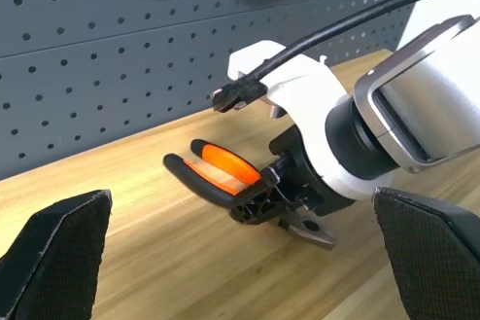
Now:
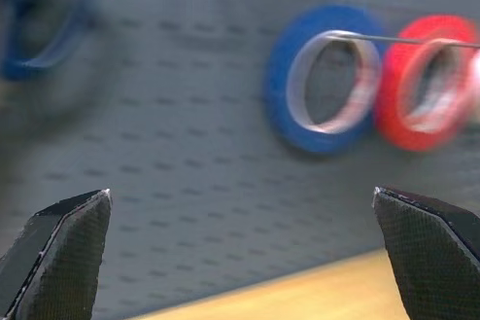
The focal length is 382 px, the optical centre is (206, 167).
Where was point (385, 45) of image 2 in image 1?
out of view
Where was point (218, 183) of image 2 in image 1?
[62, 25]
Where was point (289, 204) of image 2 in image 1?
[153, 46]
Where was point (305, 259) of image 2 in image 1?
[183, 103]
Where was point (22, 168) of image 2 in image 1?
out of view
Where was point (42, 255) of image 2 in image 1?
on the gripper
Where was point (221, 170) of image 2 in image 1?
[61, 10]
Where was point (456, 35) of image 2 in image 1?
out of view
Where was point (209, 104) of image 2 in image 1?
out of view
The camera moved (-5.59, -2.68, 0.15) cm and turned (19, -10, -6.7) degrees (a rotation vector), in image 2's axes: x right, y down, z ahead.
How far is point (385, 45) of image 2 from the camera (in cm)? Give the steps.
Same point in image 1: out of view, so can't triangulate
Depth by eye ≈ 30.4 cm
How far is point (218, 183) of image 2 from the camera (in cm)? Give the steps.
Same point in image 1: (62, 25)
Lens distortion: small
With the camera's turn undone = (62, 25) rotated by (-19, 10, 6.7) degrees = (150, 151)
Shift in x = 150 − 218 = -68 px
Pixels from centre = 150 − 206 = -56 px
Depth = (focal length × move right − pixels from centre × move ahead) ÷ shift = (382 × (-5.59) − (-56) × 0.15) ÷ (-68) = (-2135.38 − (-8.4)) ÷ (-68) = -2126.98 ÷ (-68) = 31.3 cm
